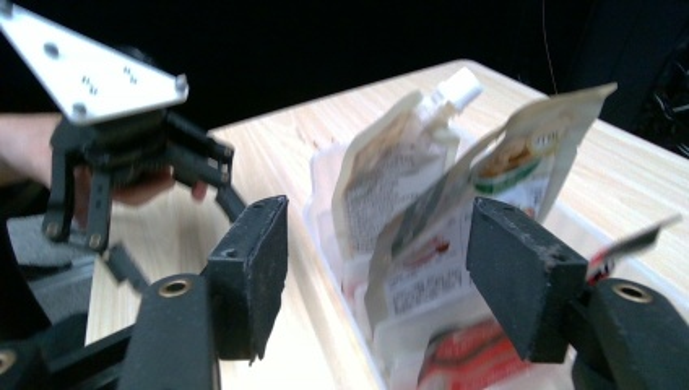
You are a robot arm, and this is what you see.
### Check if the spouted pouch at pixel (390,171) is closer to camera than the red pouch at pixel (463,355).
no

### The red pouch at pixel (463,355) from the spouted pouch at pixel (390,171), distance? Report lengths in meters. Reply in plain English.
A straight line from the red pouch at pixel (463,355) to the spouted pouch at pixel (390,171) would be 0.11 m long.

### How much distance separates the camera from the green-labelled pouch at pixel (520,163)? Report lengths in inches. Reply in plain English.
The z-distance from the camera to the green-labelled pouch at pixel (520,163) is 6 in.

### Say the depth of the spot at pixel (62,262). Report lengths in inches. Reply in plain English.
The camera is separated from the spot at pixel (62,262) by 47 in.

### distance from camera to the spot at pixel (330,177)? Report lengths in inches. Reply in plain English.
The range from the camera to the spot at pixel (330,177) is 12 in.

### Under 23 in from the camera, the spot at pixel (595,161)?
yes

